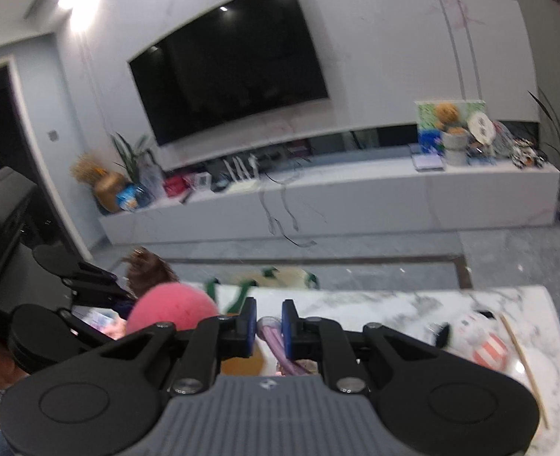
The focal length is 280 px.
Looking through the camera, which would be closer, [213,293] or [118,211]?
[213,293]

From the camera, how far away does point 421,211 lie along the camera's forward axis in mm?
1219

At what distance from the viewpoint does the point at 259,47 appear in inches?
47.26

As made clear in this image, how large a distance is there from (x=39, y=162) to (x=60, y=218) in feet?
1.949

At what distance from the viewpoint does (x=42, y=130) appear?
1750mm

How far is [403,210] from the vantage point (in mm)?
1255

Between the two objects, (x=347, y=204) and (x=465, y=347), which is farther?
(x=347, y=204)

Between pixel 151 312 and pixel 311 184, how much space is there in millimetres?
1236

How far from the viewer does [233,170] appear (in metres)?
1.702

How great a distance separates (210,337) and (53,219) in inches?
124.69

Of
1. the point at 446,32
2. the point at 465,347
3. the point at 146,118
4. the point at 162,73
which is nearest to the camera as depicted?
the point at 465,347

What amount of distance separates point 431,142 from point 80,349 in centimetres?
152.6

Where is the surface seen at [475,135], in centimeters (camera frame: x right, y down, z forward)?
(94.7, -45.6, 105.5)

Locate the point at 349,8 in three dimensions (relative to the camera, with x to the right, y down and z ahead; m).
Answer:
(0.353, -1.088, 1.030)

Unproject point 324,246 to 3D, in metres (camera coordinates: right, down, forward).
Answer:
(0.230, 0.094, 1.413)

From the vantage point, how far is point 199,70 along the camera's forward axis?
136.4cm

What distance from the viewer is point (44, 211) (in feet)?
7.481

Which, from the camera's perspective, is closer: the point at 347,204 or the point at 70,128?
the point at 347,204

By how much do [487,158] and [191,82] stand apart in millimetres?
1642

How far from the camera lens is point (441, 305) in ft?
1.382

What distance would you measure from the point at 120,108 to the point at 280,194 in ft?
4.921

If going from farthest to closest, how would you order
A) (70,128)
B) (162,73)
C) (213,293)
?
(70,128) > (162,73) > (213,293)

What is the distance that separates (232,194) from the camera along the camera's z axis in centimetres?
156.4
